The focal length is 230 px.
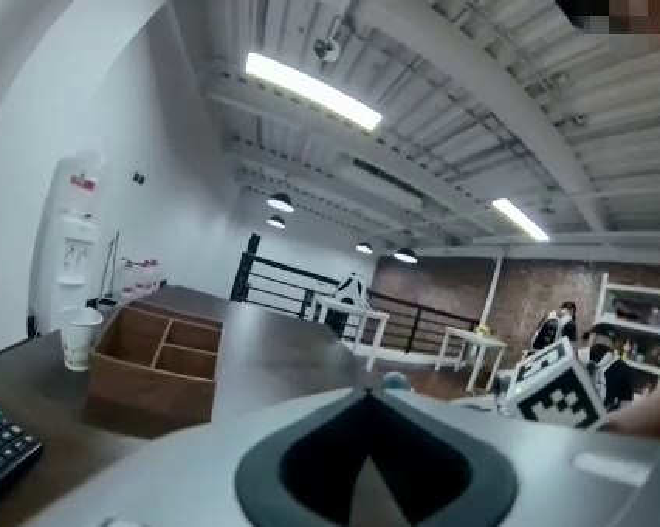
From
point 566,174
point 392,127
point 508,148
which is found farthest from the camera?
point 392,127

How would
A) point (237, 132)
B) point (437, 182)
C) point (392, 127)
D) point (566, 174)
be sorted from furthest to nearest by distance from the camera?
point (237, 132) → point (437, 182) → point (392, 127) → point (566, 174)

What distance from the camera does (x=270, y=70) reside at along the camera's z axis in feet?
4.730

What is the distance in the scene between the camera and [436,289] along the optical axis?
460.0 cm

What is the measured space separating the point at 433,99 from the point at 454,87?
0.859 ft

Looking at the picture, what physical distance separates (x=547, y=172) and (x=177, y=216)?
4686mm

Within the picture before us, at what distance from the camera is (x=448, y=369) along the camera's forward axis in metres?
3.248

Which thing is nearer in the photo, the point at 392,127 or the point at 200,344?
the point at 200,344

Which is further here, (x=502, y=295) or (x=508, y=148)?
(x=502, y=295)

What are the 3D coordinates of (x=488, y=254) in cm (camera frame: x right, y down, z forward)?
(299.6, -20.1, 382.8)

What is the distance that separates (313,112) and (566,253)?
4.126m

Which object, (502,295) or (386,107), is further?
(502,295)

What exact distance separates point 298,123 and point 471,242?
3746mm

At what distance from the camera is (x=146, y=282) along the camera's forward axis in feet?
8.113

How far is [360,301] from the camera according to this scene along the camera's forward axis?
2385mm

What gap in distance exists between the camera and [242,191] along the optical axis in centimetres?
528.6

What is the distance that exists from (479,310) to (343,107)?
3942 millimetres

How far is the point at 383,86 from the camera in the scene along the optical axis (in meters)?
1.889

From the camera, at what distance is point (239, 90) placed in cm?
235.9

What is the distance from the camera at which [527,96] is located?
123.8 cm

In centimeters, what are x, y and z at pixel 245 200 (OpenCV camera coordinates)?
(-196.6, -145.8, 530.3)

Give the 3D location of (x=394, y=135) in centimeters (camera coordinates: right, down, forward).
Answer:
(74.0, -156.2, 258.0)

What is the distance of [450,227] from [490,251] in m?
0.942
